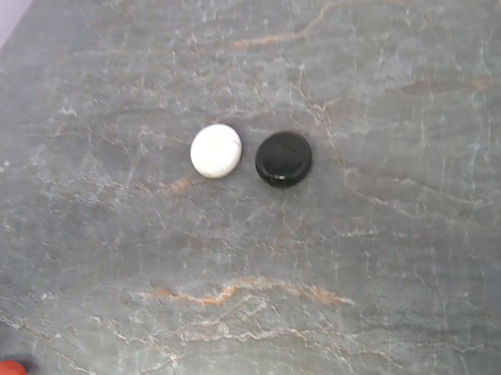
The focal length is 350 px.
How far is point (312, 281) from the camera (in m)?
0.272
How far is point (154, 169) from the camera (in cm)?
36.3
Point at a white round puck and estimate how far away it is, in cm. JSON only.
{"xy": [215, 149], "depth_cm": 32.4}
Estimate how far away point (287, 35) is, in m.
0.371
